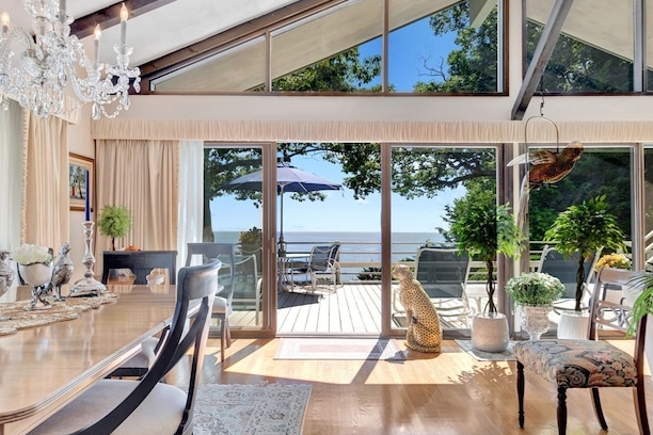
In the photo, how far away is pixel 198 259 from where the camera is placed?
403cm

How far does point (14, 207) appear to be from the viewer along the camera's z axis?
9.76 ft

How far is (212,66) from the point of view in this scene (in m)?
4.22

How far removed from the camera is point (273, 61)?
4.27 meters

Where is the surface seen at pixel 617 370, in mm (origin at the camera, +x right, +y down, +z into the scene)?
(1437, 757, 1998)

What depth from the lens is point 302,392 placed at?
2785 millimetres

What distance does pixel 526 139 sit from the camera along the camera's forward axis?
4.03 meters

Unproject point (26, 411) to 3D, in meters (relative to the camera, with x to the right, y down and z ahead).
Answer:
(-0.61, 0.39, 0.83)

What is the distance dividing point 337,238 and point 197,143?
16545mm

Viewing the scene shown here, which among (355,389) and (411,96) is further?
(411,96)

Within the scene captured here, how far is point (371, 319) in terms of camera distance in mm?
4977

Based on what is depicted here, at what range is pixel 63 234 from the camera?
330cm

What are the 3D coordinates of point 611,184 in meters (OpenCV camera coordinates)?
(2.96, -0.34, 4.19)

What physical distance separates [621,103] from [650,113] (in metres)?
0.30

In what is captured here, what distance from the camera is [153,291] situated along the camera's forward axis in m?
2.26

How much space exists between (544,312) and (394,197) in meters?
1.73

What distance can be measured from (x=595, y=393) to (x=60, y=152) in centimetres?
415

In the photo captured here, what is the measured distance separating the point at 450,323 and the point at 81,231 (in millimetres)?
3649

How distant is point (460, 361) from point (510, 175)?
6.36 feet

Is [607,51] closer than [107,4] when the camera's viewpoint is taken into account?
No

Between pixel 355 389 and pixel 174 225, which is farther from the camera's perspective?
pixel 174 225
